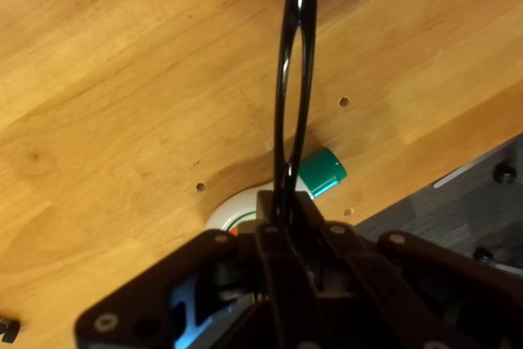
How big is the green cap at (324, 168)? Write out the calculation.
Real span ≈ 3.9 cm
Edge pixels: (303, 182), (338, 160)
Span in pixels = sqrt((338 - 303)^2 + (182 - 160)^2) = 41 px
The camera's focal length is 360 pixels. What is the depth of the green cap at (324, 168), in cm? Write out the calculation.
Depth = focal length * real span / span in pixels = 360 * 3.9 / 41 = 34.2 cm
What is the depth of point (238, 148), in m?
0.342
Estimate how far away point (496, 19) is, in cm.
32.7
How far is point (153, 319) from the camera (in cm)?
8.7
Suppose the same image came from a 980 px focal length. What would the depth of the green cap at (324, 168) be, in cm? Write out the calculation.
Depth = focal length * real span / span in pixels = 980 * 3.9 / 41 = 93.2 cm
